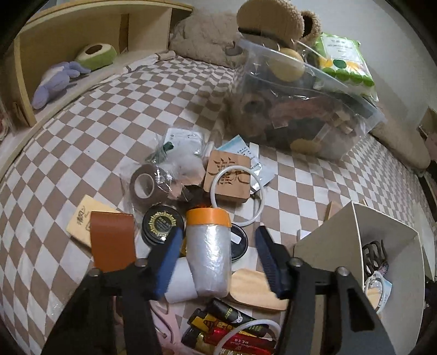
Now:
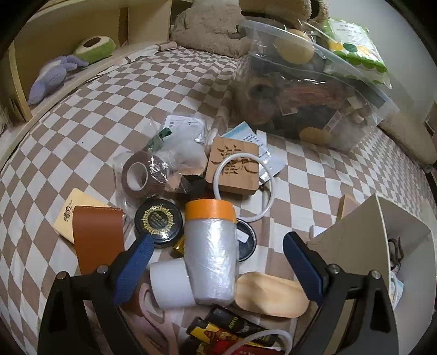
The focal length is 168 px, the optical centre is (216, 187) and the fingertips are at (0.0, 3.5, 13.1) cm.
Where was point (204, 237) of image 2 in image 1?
[202, 240]
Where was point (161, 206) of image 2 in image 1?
[165, 212]
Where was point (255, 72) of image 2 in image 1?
[249, 89]
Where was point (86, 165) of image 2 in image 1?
[94, 174]
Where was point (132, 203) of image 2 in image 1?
[139, 209]
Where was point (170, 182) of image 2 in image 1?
[173, 191]
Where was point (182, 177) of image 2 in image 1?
[184, 187]
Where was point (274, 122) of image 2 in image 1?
[267, 134]
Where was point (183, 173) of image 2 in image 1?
[184, 183]
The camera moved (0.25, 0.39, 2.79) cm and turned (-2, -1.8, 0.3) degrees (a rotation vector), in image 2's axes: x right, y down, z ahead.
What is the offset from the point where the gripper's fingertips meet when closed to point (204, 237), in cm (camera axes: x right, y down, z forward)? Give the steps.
Same point in image 1: (202, 240)
Lens distortion: small
Corrected for the turn = (202, 240) rotated by (2, 1.8, -0.3) degrees = (208, 234)
Parallax in x = 208 - 204 = 4 px, too small to triangulate
Depth by eye ≈ 12.1 cm
Right of the camera = (x - centre x) × depth / focal length = (204 - 216) × 12.1 / 168 = -0.9 cm
Down from the camera = (y - centre y) × depth / focal length = (237 - 187) × 12.1 / 168 = 3.6 cm
From the fingertips = (right, down, depth) - fingertips = (-0.9, 3.6, 12.1) - (0.0, 3.5, 13.1) = (-0.9, 0.1, -1.0) cm
Between the fingers? yes
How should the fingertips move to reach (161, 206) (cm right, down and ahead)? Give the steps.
Same point in image 1: (165, 212)
Lens distortion: small
Corrected for the turn = (165, 212) rotated by (2, 1.8, -0.3) degrees = (171, 206)
Parallax in x = 171 - 161 = 10 px
Pixels from centre = 171 - 216 = -45 px
Depth = (focal length × move right - pixels from centre × move ahead) / parallax = (168 × 0.25 - (-45) × 2.79) / 10 = (42 - (-125.55)) / 10 = 167.55 / 10 = 16.8 cm
Right of the camera ≈ -5.8 cm
Down from the camera ≈ 2.0 cm
From the fingertips = (right, down, depth) - fingertips = (-5.8, 2.0, 16.8) - (0.0, 3.5, 13.1) = (-5.8, -1.5, 3.7) cm
Between the fingers? no
